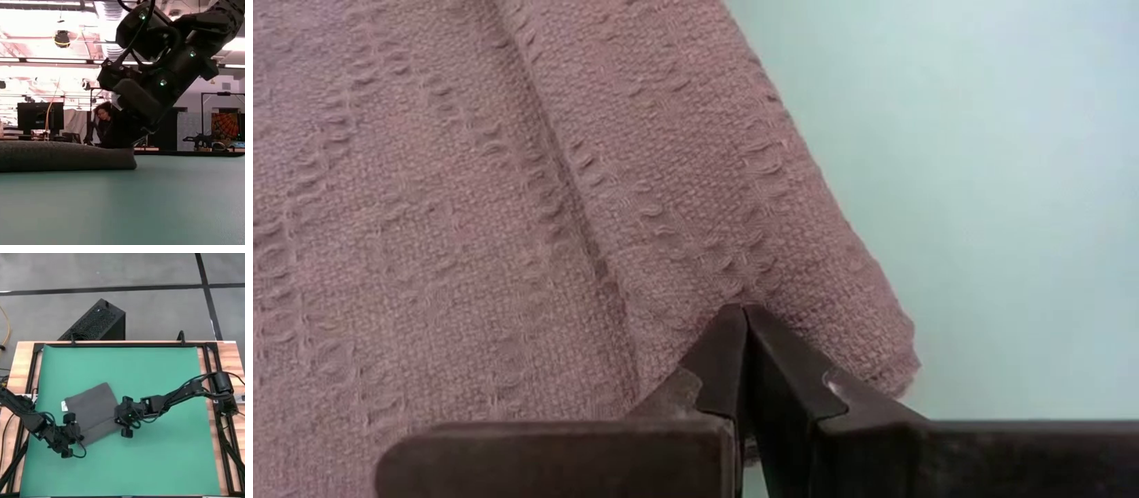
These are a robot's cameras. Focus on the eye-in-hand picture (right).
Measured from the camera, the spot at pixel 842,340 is 9.9 cm away.
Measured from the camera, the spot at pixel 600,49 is 11.9 cm away.
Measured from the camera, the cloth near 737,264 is 10.9 cm away.
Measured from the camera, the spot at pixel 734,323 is 9.4 cm away.
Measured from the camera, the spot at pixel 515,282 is 13.2 cm away.
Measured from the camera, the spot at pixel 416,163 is 13.5 cm away.
